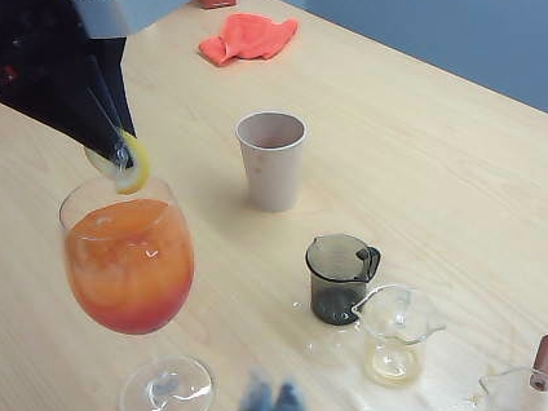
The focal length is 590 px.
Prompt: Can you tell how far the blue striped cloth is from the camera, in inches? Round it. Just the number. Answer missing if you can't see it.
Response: missing

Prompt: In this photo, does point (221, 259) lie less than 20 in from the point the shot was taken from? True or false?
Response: False

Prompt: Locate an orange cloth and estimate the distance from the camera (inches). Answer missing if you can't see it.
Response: (250, 38), 39 in

